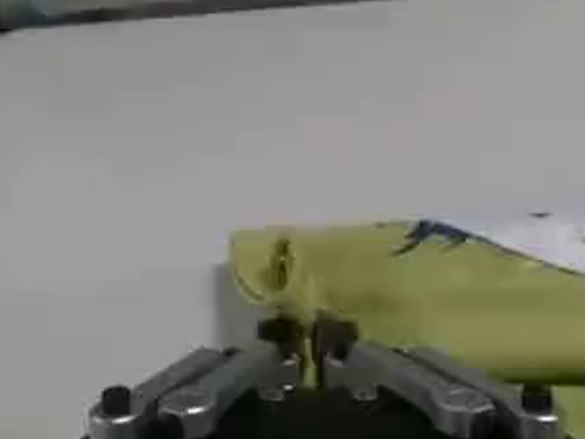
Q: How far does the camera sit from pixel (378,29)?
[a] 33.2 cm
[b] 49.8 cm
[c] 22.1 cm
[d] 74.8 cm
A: b
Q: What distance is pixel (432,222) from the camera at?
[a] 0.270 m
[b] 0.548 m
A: a
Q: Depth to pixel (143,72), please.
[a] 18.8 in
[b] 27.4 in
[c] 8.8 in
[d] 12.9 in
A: a
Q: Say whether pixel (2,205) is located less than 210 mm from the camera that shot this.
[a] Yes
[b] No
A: b
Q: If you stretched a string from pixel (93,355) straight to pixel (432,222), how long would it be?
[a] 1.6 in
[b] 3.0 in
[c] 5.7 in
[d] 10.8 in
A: c
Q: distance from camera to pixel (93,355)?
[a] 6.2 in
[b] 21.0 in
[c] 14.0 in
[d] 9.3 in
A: d
